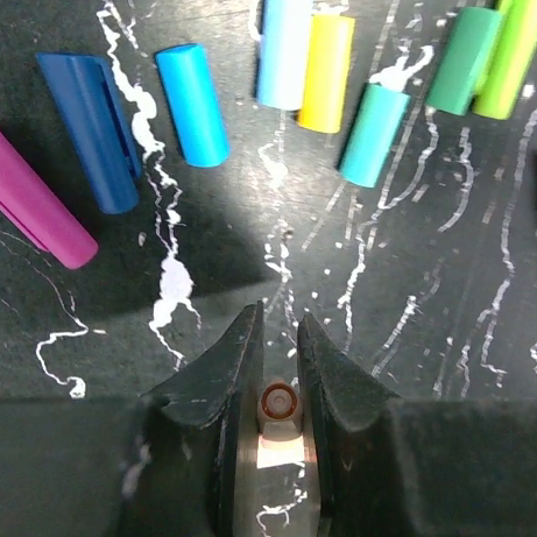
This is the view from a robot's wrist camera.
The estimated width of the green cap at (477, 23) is 13 mm.
